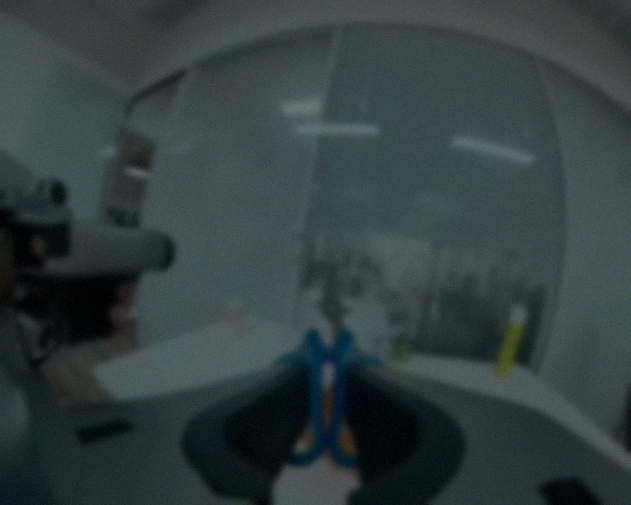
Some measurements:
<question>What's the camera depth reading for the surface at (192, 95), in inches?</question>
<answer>40.0</answer>
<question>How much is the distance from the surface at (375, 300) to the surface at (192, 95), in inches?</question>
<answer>61.3</answer>
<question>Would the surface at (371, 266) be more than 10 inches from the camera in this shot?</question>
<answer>yes</answer>
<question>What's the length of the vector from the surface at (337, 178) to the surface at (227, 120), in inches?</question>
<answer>26.7</answer>
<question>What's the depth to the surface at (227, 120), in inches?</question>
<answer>36.0</answer>
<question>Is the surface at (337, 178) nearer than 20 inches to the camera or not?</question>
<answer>no</answer>
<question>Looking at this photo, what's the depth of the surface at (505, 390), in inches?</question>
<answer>15.1</answer>
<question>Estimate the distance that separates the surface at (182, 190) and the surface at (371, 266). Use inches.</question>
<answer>39.5</answer>
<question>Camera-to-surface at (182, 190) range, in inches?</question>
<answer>38.1</answer>
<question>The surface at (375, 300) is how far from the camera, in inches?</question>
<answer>28.2</answer>
